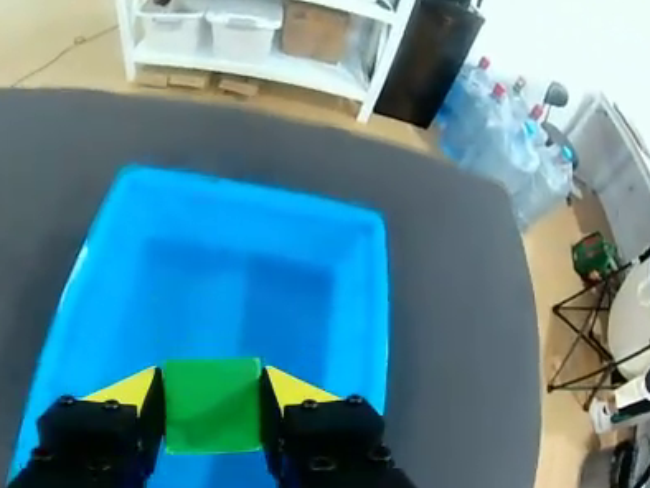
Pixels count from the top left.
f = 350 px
Q: Do you think the surface at (114, 325) or the green cube seen at (211, 406) is closer to the camera?
A: green cube seen at (211, 406)
Q: how far past the surface at (165, 132) is the surface at (15, 42), depth-wise
Answer in centimeters. A rough figure will do.
A: 97
Q: Compute the depth of the surface at (58, 2) in camera coordinates. Answer in centimeters. A rough figure will do.
A: 159
Q: Can you tell if the surface at (302, 399) is closer to the camera than the surface at (500, 368)? (yes/no)
A: Yes.
Q: Tell me if the surface at (220, 304) is nearer to the camera than 10 centimeters. (yes/no)
A: No.
Q: Report the point-to-point distance between the green cube seen at (211, 406) and the surface at (165, 132). Answer in centimeters. A rough figure will do.
A: 28
